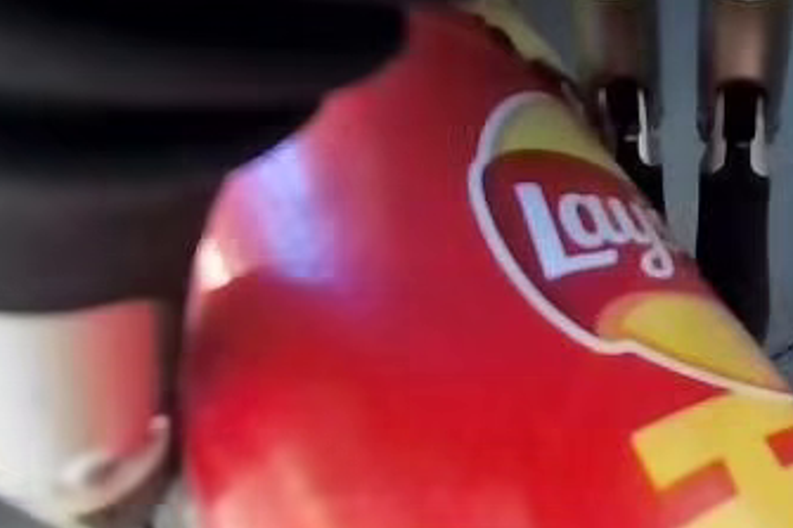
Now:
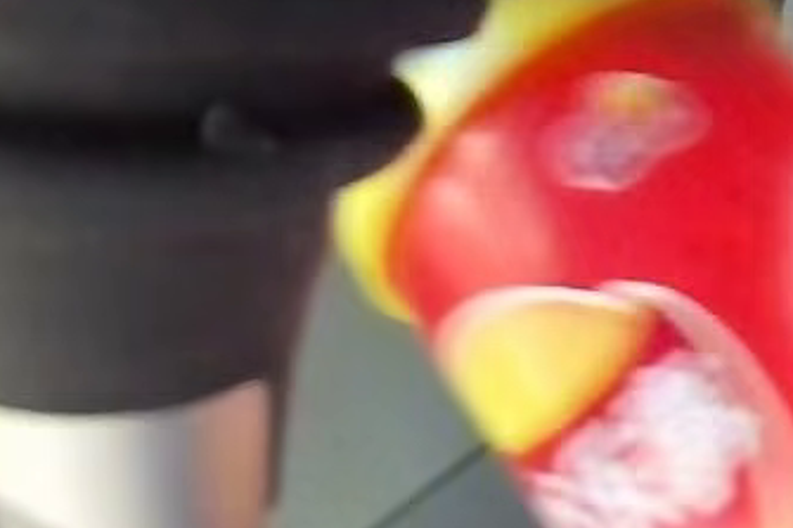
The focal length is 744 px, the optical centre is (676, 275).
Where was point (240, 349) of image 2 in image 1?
moved
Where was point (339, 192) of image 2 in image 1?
moved
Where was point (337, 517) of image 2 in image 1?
hidden
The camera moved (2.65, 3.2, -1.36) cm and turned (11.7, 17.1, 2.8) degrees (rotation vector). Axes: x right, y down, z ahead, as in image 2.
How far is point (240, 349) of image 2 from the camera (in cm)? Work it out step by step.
In image 1: it moved, so can't triangulate
Depth by eye ≈ 6.5 cm
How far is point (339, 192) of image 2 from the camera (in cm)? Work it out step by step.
In image 1: it moved, so can't triangulate
Depth by eye ≈ 6.1 cm
